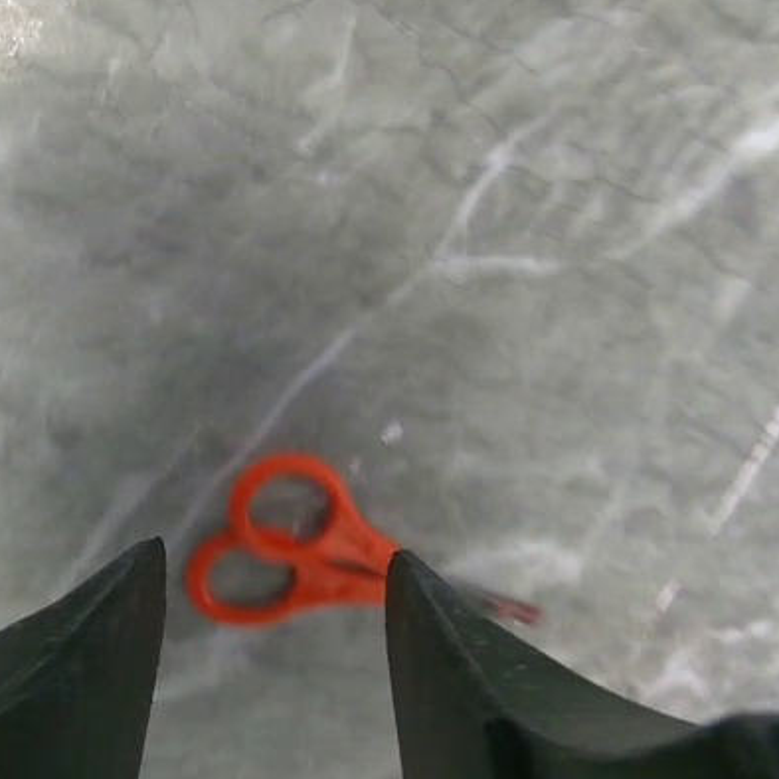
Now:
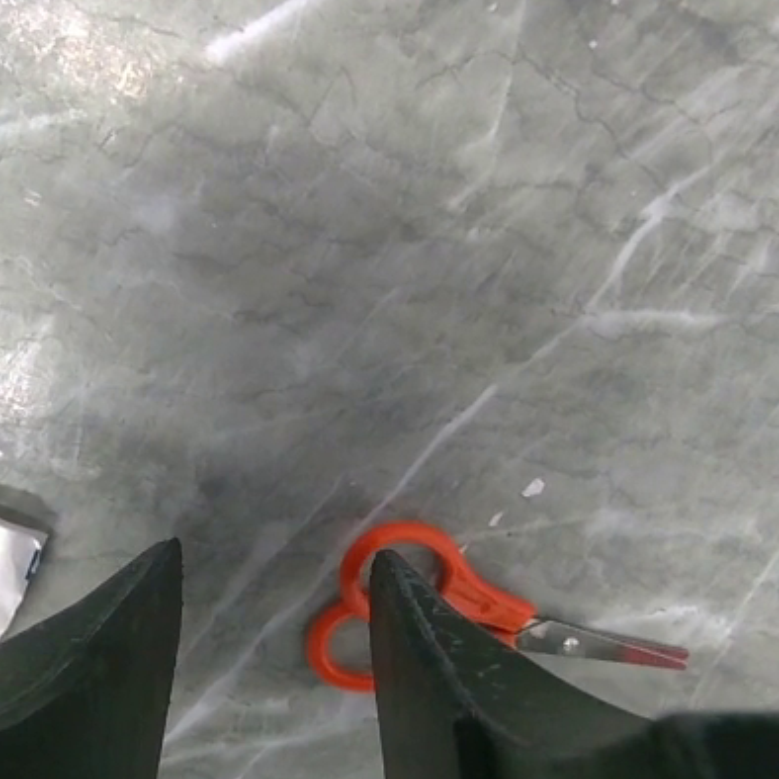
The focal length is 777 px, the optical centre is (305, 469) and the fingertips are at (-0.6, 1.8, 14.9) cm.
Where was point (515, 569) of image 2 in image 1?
[377, 514]
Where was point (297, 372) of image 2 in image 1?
[150, 318]
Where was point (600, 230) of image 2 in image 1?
[446, 176]
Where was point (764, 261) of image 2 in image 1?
[598, 210]
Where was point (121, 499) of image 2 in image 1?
out of view
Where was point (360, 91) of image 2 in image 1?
[203, 25]
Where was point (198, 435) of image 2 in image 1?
[48, 385]
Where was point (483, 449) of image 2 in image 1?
[341, 394]
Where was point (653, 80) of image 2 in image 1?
[492, 28]
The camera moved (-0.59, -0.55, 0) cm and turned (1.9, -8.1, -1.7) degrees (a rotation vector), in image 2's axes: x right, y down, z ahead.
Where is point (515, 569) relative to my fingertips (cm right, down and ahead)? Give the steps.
Same point in image 1: (377, 514)
Lens distortion: small
With the camera's turn undone = (377, 514) rotated by (-1.9, 8.1, 1.7) degrees = (489, 545)
Disparity in x = 489 − 515 = -26 px
Pixels from centre = 489 − 305 = 184 px
Depth = (focal length × move right − pixels from centre × move ahead) ÷ disparity = (777 × (-0.59) − 184 × 0) ÷ (-26) = (-458.43 − 0) ÷ (-26) = -458.43 ÷ (-26) = 17.6 cm
Right of the camera = (x − centre x) × depth ÷ focal length = (515 − 305) × 17.6 ÷ 777 = 4.8 cm
Down from the camera = (y − centre y) × depth ÷ focal length = (569 − 469) × 17.6 ÷ 777 = 2.3 cm
Offset = (right, down, depth) − fingertips = (4.8, 2.3, 17.6) − (-0.6, 1.8, 14.9) = (5.4, 0.5, 2.7) cm
Between the fingers? no
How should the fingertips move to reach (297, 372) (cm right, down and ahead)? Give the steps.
Same point in image 1: (150, 318)
Lens distortion: small
With the camera's turn undone = (150, 318) rotated by (-1.9, 8.1, 1.7) degrees = (266, 344)
Disparity in x = 266 − 297 = -31 px
Pixels from centre = 266 − 305 = -39 px
Depth = (focal length × move right − pixels from centre × move ahead) ÷ disparity = (777 × (-0.59) − (-39) × 0) ÷ (-31) = (-458.43 − 0) ÷ (-31) = -458.43 ÷ (-31) = 14.8 cm
Right of the camera = (x − centre x) × depth ÷ focal length = (297 − 305) × 14.8 ÷ 777 = -0.2 cm
Down from the camera = (y − centre y) × depth ÷ focal length = (372 − 469) × 14.8 ÷ 777 = -1.8 cm
Offset = (right, down, depth) − fingertips = (-0.2, -1.8, 14.8) − (-0.6, 1.8, 14.9) = (0.4, -3.6, -0.1) cm
Between the fingers? no
